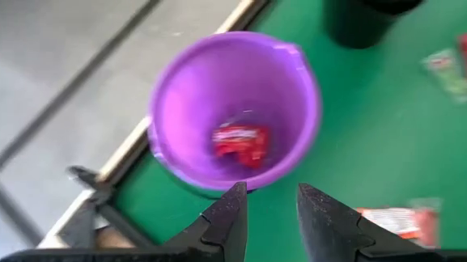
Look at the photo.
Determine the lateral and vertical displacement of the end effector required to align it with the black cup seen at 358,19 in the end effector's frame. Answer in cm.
Move 13.0 centimetres right and 9.7 centimetres up.
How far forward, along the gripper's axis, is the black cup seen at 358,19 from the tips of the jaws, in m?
Roughly 0.275 metres ahead of the tips.
